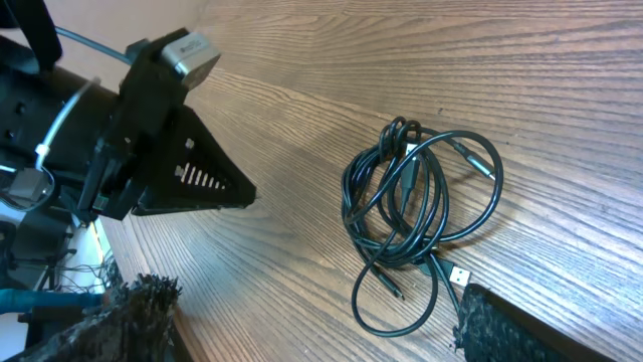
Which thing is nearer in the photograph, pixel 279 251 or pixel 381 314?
pixel 381 314

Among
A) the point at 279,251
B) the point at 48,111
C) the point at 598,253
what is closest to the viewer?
the point at 48,111

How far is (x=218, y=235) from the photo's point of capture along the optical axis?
1.496ft

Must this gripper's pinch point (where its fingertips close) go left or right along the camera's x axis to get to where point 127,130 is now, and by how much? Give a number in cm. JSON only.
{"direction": "left", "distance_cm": 9.5}

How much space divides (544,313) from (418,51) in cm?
26.6

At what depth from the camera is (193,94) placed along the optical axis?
26.50 inches

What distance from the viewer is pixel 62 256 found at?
3320 millimetres

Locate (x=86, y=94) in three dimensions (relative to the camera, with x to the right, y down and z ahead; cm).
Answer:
(-12.3, -4.5, 17.2)

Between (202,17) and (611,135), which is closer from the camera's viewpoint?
(611,135)

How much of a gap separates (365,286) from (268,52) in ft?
1.36

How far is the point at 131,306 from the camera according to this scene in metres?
0.07

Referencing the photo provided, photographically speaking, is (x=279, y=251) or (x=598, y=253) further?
(x=279, y=251)

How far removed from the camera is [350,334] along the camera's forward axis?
0.29m

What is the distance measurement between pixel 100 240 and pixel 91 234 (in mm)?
285

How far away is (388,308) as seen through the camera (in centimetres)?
27.6

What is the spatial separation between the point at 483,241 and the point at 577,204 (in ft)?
0.21

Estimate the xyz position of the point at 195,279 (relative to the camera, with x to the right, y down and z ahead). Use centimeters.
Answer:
(-17.3, 14.0, 45.5)

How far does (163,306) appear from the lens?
0.09m

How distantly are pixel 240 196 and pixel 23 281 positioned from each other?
4.06 m

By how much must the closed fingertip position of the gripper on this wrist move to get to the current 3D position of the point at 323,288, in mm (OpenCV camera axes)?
(4, 73, 227)

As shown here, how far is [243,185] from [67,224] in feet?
13.48

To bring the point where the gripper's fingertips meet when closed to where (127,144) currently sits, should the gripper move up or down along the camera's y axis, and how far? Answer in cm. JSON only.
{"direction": "up", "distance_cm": 5.2}

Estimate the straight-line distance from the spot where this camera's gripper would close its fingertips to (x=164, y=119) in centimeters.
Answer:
14.0

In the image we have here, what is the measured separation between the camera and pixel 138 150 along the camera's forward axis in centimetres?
17.8

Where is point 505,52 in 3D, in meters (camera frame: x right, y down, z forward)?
(0.167, -0.113, 0.288)

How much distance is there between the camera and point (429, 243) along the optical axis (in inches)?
9.85

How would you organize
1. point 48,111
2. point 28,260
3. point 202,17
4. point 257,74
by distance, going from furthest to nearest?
point 28,260 > point 202,17 > point 257,74 > point 48,111
